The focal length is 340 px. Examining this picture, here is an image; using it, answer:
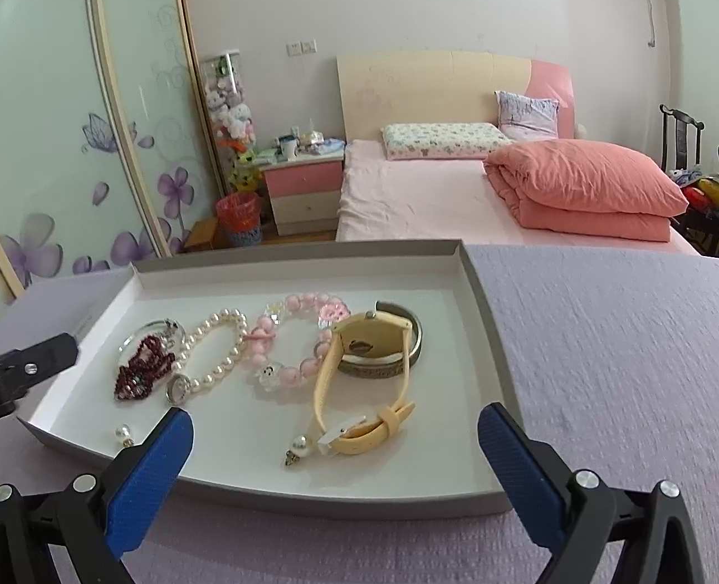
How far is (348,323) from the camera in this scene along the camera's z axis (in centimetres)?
19.4

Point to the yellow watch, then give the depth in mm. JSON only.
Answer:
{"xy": [365, 383], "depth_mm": 205}

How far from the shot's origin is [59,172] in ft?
2.68

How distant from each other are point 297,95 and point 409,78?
670 millimetres

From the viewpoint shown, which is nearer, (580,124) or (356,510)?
(356,510)

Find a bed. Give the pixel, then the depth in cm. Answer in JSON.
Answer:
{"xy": [421, 199], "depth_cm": 118.9}

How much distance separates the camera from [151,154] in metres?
1.35

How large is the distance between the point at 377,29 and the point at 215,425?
84.23 inches

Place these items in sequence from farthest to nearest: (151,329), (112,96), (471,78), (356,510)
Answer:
(471,78) → (112,96) → (151,329) → (356,510)

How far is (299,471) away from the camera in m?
0.16

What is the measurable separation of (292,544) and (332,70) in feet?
7.06

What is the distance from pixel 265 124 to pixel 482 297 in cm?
210.3

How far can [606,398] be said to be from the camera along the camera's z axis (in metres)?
0.17

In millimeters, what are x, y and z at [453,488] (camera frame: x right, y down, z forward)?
(48, 95, 145)

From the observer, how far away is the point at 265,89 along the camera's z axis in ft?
5.86

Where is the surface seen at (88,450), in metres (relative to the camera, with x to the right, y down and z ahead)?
(-0.148, 0.086, 0.129)

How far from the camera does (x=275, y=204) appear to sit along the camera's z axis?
1.89m

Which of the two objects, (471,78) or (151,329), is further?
(471,78)

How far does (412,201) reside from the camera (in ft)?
3.86
